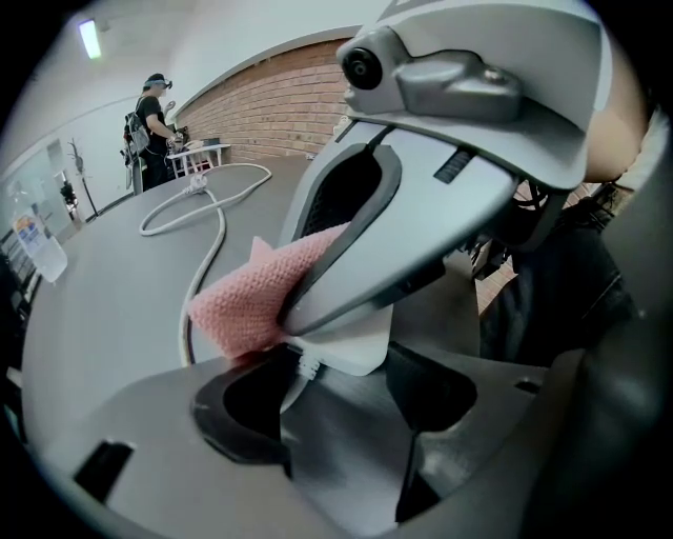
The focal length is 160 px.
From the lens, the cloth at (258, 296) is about 6.8 centimeters away.
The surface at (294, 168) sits 48.3 centimeters from the camera.
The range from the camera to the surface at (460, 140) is 4.0 centimeters.
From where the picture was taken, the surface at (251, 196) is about 28.2 centimeters away.
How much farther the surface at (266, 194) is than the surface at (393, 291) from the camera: 23.6 centimeters.
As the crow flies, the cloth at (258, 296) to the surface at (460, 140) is 10.5 centimeters.
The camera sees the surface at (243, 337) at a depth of 6.9 centimeters.
